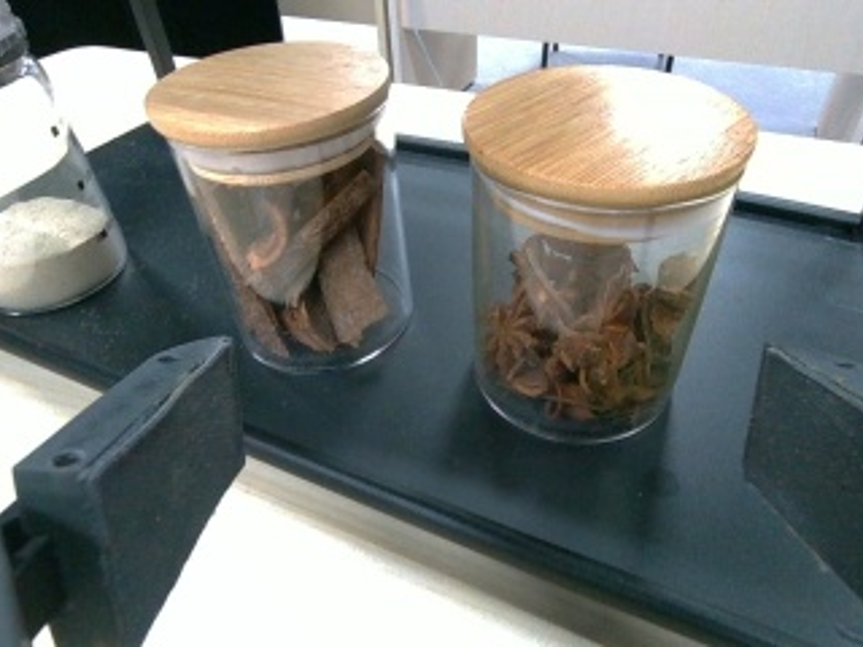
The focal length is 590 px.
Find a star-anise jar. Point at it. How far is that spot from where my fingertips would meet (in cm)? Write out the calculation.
Where the fingertips would meet: pixel (482, 369), depth ≈ 11.2 cm
Star-anise jar: pixel (613, 146), depth ≈ 12.9 cm
Forward = object depth - fingertip depth = 12.9 - 11.2 = 1.7 cm
Right of the fingertips ≈ 3.0 cm
Down from the fingertips ≈ -4.8 cm
Straight-line distance = √(forward² + right² + down²) = √(1.7² + 3.0² + (-4.8)²) = 5.9 cm
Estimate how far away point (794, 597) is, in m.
0.139
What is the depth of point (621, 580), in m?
0.139
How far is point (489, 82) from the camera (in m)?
2.118
